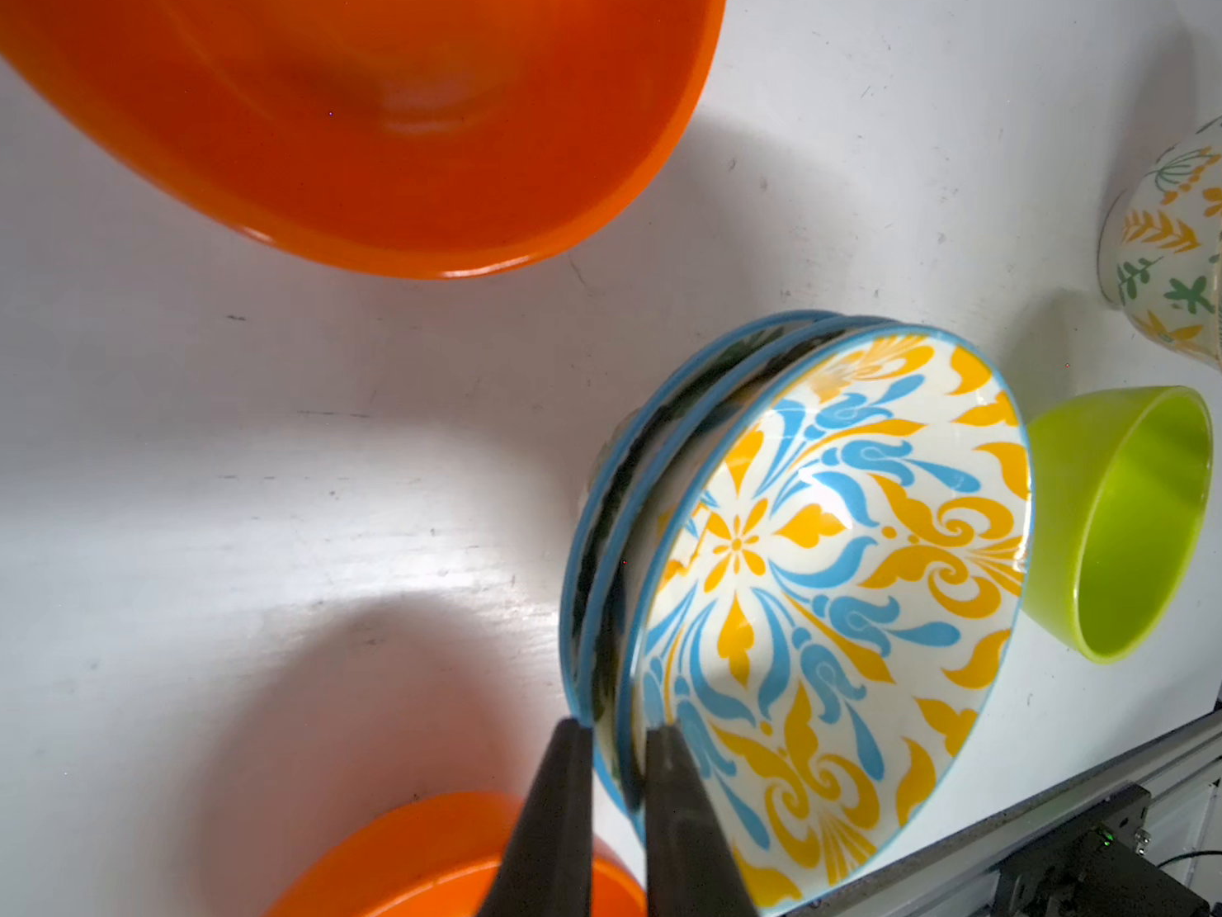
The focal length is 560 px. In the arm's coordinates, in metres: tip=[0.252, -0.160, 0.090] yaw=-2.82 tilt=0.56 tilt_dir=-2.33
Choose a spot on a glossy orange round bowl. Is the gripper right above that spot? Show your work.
Glossy orange round bowl: pixel (416, 111)
Spot straight below the gripper: (625, 747)
Offset right in the picture ≈ -0.016 m
Offset up in the picture ≈ 0.108 m
Picture right, in the arm's axes = (cos(yaw), sin(yaw)) = (cos(-2.82), sin(-2.82)) = (-0.949, -0.316)
Picture up, in the arm's axes = (-sin(yaw), cos(yaw)) = (0.316, -0.949)
Move = offset right · picture right + offset up · picture up = -0.016 · (-0.949, -0.316) + 0.108 · (0.316, -0.949) = (0.049, -0.097) m
New position = tip + move = (0.252, -0.160) + (0.049, -0.097) = (0.301, -0.257) m
Length of the move = √(0.049² + (-0.097)²) = 0.109 m
Lined up (within 0.02 m)? 0.109 ≥ 0.02, so no
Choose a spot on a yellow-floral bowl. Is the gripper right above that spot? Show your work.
Yellow-floral bowl: pixel (828, 551)
Spot straight below the gripper: (625, 747)
Offset right in the picture ≈ 0.088 m
Offset up in the picture ≈ 0.001 m
Picture right, in the arm's axes = (cos(yaw), sin(yaw)) = (cos(-2.82), sin(-2.82)) = (-0.949, -0.316)
Picture up, in the arm's axes = (-sin(yaw), cos(yaw)) = (0.316, -0.949)
Move = offset right · picture right + offset up · picture up = 0.088 · (-0.949, -0.316) + 0.001 · (0.316, -0.949) = (-0.083, -0.029) m
New position = tip + move = (0.252, -0.160) + (-0.083, -0.029) = (0.169, -0.189) m
Length of the move = √((-0.083)² + (-0.029)²) = 0.088 m
Lined up (within 0.02 m)? 0.088 ≥ 0.02, so no
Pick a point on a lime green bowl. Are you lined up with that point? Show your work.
Lime green bowl: pixel (1115, 575)
Spot straight below the gripper: (625, 747)
Offset right in the picture ≈ 0.281 m
Offset up in the picture ≈ -0.051 m, ignoring height (the point only appears above the landing spot because of the viewpoint)
Picture right, in the arm's axes = (cos(yaw), sin(yaw)) = (cos(-2.82), sin(-2.82)) = (-0.949, -0.316)
Picture up, in the arm's axes = (-sin(yaw), cos(yaw)) = (0.316, -0.949)
Move = offset right · picture right + offset up · picture up = 0.281 · (-0.949, -0.316) + (-0.051) · (0.316, -0.949) = (-0.283, -0.040) m
New position = tip + move = (0.252, -0.160) + (-0.283, -0.040) = (-0.031, -0.200) m
Length of the move = √((-0.283)² + (-0.040)²) = 0.286 m
Lined up (within 0.02 m)? 0.286 ≥ 0.02, so no
